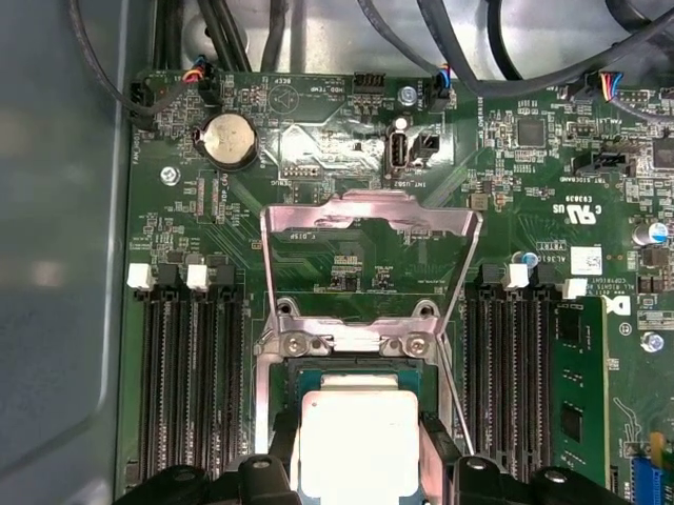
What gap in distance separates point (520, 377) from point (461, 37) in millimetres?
150

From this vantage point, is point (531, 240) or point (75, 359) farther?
point (531, 240)

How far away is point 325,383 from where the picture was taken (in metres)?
0.153

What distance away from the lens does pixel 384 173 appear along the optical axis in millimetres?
168

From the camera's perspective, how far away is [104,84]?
0.137m

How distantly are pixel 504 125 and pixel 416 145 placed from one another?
4.0 centimetres

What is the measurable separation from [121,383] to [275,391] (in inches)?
2.30

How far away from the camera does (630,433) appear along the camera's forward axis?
16.5 cm

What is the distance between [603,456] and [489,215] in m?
0.092

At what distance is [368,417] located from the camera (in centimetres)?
14.8

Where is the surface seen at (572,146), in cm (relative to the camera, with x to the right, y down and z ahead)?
(9.9, -4.6, 17.2)

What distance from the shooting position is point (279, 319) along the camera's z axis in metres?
0.161

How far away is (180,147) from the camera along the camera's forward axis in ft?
0.544

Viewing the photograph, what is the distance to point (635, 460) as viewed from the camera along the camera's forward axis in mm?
163

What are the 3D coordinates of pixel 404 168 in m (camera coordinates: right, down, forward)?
(0.027, -0.034, 0.163)

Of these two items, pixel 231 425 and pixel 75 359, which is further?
pixel 231 425

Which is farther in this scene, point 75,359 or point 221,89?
point 221,89

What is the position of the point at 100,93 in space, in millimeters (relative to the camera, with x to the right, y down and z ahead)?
(-83, -58, 147)

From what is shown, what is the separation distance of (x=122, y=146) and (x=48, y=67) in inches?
1.73

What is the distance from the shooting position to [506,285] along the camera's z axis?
152 millimetres

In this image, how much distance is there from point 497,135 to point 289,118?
0.086 m
